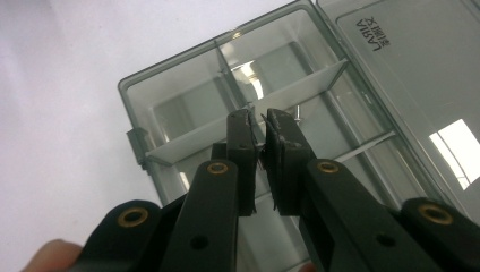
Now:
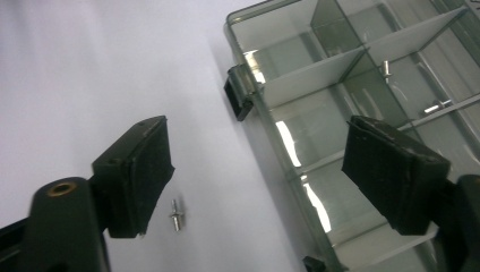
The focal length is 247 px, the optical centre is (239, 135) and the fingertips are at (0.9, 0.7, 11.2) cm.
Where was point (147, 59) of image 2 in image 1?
[67, 113]
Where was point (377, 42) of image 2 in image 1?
[266, 98]
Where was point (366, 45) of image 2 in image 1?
[250, 105]
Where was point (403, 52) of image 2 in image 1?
[314, 92]
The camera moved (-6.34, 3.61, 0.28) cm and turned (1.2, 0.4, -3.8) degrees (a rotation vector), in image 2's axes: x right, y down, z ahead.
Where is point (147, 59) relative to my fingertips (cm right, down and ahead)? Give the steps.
Match in image 1: (67, 113)
Lens distortion: small
Corrected for the turn = (67, 113) rotated by (-1.2, -0.4, 3.8) degrees = (66, 107)
Shift in x = 66 - 147 = -81 px
Pixels from centre = 66 - 239 = -173 px
Depth = (focal length · move right - pixels from centre · move ahead) / shift = (247 · (-6.34) - (-173) · 0.28) / (-81) = (-1565.98 - (-48.44)) / (-81) = -1517.54 / (-81) = 18.7 cm
Right of the camera = (x - centre x) · depth / focal length = (147 - 239) · 18.7 / 247 = -7.0 cm
Down from the camera = (y - centre y) · depth / focal length = (59 - 135) · 18.7 / 247 = -5.8 cm
Offset = (right, down, depth) - fingertips = (-7.0, -5.8, 18.7) - (0.9, 0.7, 11.2) = (-7.9, -6.5, 7.5) cm
Between the fingers? no
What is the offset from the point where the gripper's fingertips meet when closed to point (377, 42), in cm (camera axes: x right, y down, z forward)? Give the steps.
Match in image 1: (266, 98)
Lens distortion: small
Corrected for the turn = (266, 98) rotated by (-1.2, -0.4, 3.8) degrees = (266, 105)
Shift in x = 266 - 377 = -111 px
Pixels from centre = 266 - 239 = 27 px
Depth = (focal length · move right - pixels from centre · move ahead) / shift = (247 · (-6.34) - 27 · 0.28) / (-111) = (-1565.98 - 7.56) / (-111) = -1573.54 / (-111) = 14.2 cm
Right of the camera = (x - centre x) · depth / focal length = (377 - 239) · 14.2 / 247 = 7.9 cm
Down from the camera = (y - centre y) · depth / focal length = (42 - 135) · 14.2 / 247 = -5.3 cm
Offset = (right, down, depth) - fingertips = (7.9, -5.3, 14.2) - (0.9, 0.7, 11.2) = (7.0, -6.0, 3.0) cm
Between the fingers? no
